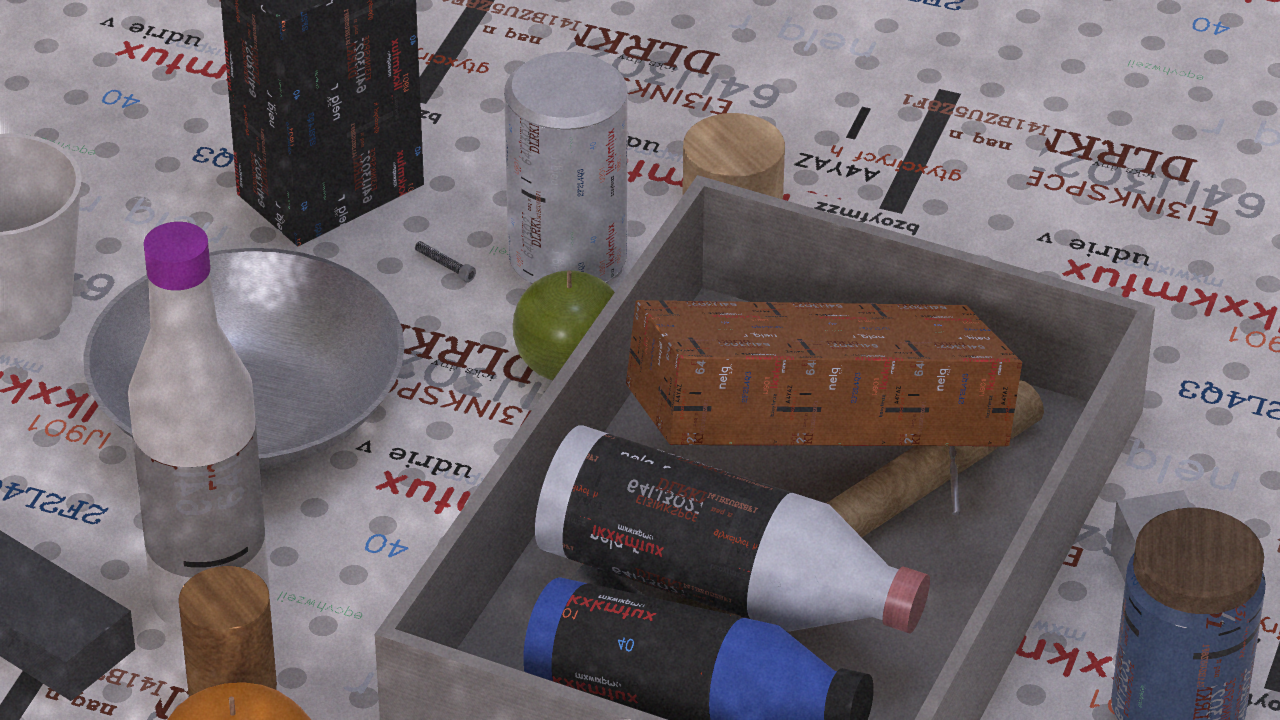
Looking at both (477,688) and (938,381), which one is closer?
(477,688)

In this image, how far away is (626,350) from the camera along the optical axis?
6.737ft

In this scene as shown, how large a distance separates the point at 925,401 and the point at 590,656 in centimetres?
23.4

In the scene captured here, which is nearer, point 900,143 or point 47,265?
point 47,265

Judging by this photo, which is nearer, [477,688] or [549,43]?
[477,688]

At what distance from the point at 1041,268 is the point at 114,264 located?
0.52 m

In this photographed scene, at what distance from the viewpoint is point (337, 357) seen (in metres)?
2.09

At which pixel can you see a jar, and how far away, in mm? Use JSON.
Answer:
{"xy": [1189, 619], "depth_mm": 1828}

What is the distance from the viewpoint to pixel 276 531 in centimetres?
200.5

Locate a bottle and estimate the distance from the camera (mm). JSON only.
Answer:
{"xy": [192, 428], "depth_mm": 1857}

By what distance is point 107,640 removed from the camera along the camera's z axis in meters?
1.92

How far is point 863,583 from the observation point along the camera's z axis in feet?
6.17

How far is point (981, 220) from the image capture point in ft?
7.20

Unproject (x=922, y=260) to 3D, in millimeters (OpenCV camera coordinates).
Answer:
(150, -53, 2064)

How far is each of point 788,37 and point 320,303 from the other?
14.84 inches

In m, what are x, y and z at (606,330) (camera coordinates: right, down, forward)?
(-0.017, -0.015, 2.014)

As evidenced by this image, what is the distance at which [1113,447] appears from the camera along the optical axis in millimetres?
2027

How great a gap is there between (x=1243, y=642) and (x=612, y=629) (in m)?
0.30

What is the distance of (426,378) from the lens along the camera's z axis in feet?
6.87
